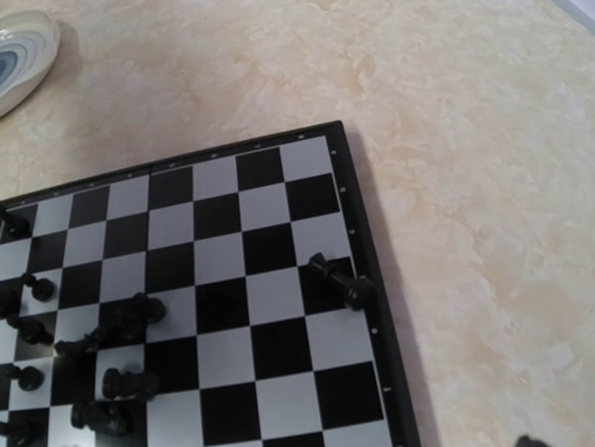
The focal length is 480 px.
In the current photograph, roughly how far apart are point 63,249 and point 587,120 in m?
0.392

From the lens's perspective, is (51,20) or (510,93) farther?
(51,20)

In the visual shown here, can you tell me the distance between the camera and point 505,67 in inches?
14.28

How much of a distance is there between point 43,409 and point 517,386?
0.273m

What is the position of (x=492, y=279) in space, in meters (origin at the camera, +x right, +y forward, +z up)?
(0.116, 0.275, -0.033)

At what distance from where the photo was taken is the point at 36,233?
0.329 metres

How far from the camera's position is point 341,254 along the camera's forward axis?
0.282 meters

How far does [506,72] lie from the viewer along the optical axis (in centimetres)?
36.0

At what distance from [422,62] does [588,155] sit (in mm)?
150

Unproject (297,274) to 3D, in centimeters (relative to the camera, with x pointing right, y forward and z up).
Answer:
(0.0, 28.0, -3.0)

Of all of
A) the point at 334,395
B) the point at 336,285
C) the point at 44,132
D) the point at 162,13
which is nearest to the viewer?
the point at 334,395

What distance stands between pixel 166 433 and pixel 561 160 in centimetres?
30.6

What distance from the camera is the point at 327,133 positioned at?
0.332m

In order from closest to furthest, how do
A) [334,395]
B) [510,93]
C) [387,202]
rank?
1. [334,395]
2. [387,202]
3. [510,93]

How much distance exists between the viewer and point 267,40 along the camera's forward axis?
0.425 metres

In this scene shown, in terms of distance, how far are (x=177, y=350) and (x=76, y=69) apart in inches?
13.37

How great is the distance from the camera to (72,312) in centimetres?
29.0

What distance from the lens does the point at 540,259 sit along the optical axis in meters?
0.277

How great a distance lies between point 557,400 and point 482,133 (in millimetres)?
188

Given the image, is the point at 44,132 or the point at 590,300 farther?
the point at 44,132

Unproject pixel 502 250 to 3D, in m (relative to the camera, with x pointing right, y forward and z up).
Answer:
(0.126, 0.283, -0.017)

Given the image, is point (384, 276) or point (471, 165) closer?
point (384, 276)

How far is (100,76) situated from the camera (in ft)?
1.450
